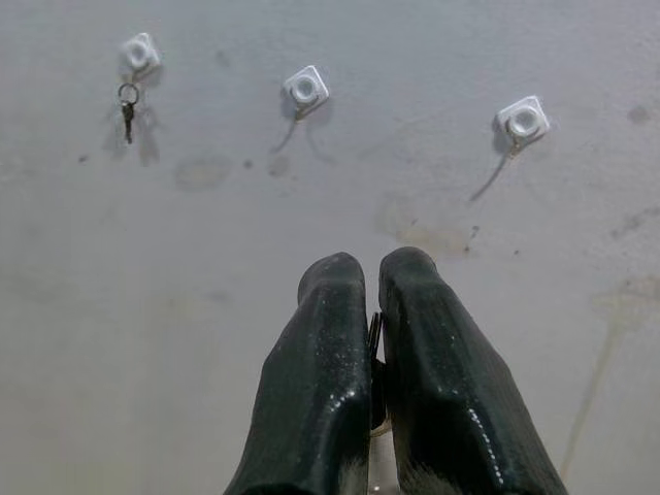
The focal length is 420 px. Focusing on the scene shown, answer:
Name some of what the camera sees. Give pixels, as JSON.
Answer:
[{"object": "thin metal key ring", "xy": [381, 428]}]

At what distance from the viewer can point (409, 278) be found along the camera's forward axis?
78 mm

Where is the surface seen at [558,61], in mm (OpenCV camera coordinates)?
(220, -173, 401)

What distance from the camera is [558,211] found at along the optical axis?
42.9cm

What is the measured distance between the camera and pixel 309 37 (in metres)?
0.45

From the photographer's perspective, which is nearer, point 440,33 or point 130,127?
point 440,33

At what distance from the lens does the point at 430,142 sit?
0.45 m

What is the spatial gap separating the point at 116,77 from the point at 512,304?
543 millimetres

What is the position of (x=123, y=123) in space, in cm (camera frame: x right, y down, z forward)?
(-26.1, -15.0, 52.8)

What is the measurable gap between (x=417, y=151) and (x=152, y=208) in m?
0.34

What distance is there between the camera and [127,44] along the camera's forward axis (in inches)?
19.82

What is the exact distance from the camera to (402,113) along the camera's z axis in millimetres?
445

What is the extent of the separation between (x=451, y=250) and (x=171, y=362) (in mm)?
408

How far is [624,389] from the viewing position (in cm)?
44.8

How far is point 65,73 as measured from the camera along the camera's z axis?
533 millimetres

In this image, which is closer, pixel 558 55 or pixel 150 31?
pixel 558 55

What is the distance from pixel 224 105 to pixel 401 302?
0.47 m
